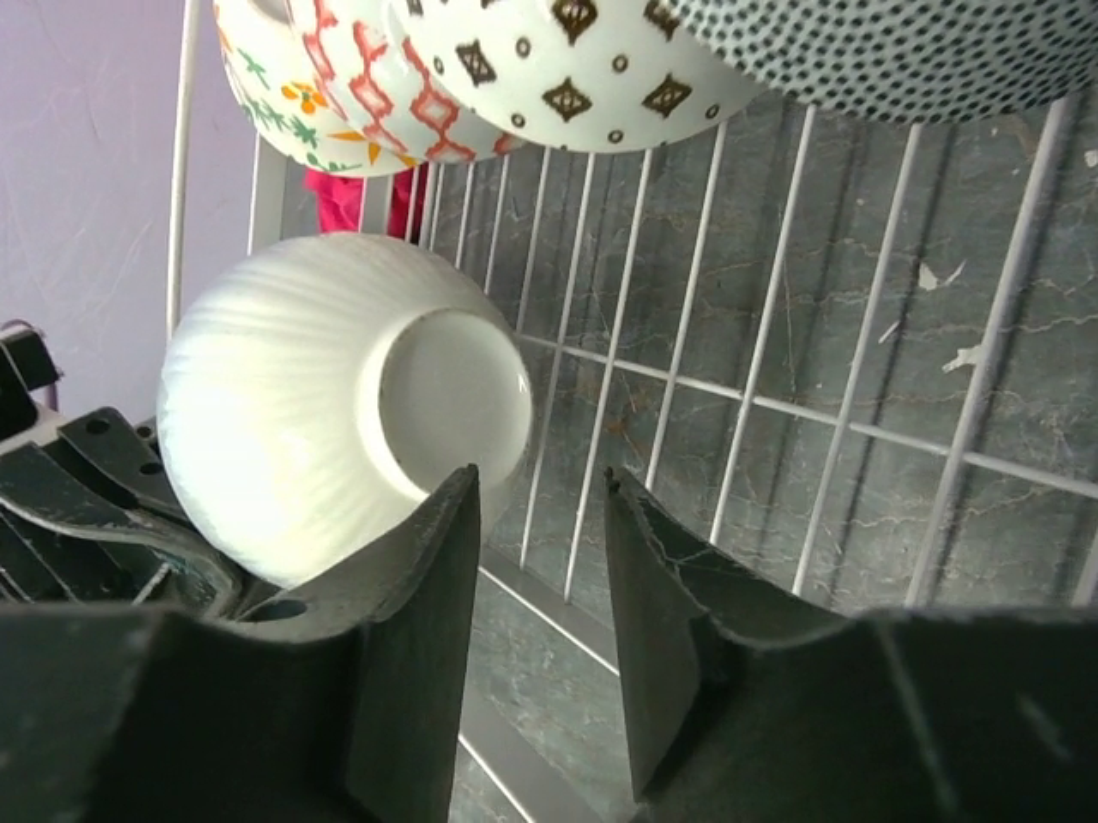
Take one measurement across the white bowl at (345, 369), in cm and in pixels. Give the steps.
True size ≈ 10.4 cm
Edge pixels: (162, 447), (518, 352)
Apparent size = √((518 - 162)² + (447 - 352)²) = 368 px
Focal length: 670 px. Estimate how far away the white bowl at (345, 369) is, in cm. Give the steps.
Depth = focal length × true size / apparent size = 670 × 10.4 / 368 = 18.9 cm
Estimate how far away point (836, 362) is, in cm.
20.4
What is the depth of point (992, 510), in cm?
17.1
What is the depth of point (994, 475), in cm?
17.0
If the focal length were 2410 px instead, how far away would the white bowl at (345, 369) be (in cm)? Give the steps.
Depth = focal length × true size / apparent size = 2410 × 10.4 / 368 = 68.1 cm
